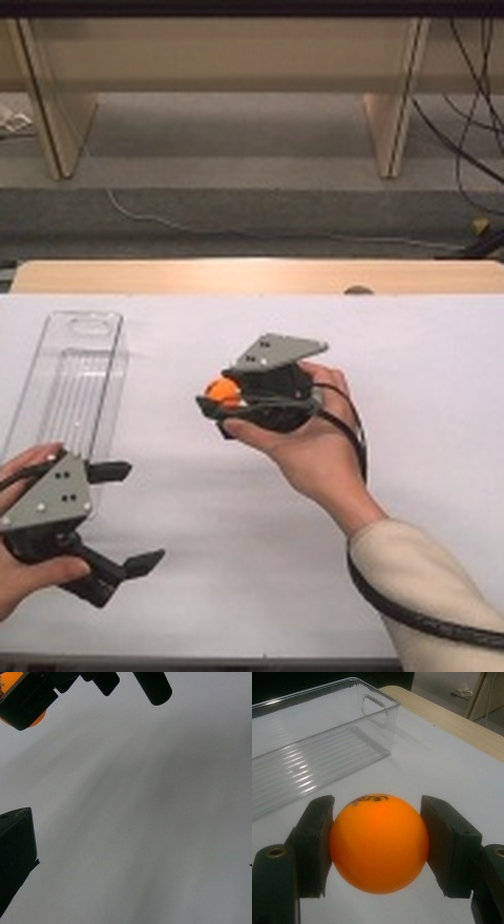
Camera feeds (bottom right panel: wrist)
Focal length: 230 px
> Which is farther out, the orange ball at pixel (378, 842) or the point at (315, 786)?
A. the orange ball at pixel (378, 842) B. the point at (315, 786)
B
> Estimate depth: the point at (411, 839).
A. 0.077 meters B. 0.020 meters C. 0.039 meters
A
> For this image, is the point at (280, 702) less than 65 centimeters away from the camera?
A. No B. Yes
B
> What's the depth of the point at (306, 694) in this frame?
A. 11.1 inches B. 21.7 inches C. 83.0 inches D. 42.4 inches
A
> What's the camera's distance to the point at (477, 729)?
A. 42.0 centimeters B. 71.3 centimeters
A
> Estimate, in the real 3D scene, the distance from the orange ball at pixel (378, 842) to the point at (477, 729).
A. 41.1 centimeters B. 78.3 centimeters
A
